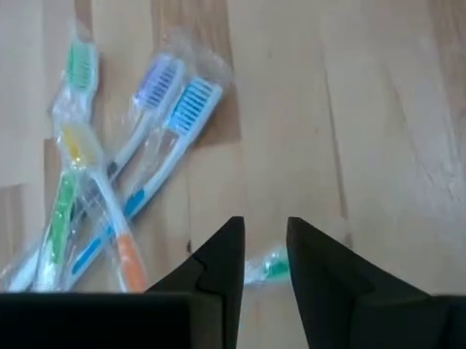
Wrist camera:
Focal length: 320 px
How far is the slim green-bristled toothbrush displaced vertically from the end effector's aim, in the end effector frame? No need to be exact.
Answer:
up: 2 in
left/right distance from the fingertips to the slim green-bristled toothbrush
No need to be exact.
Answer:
left: 4 in
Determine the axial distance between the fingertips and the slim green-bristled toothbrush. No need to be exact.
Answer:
4 in
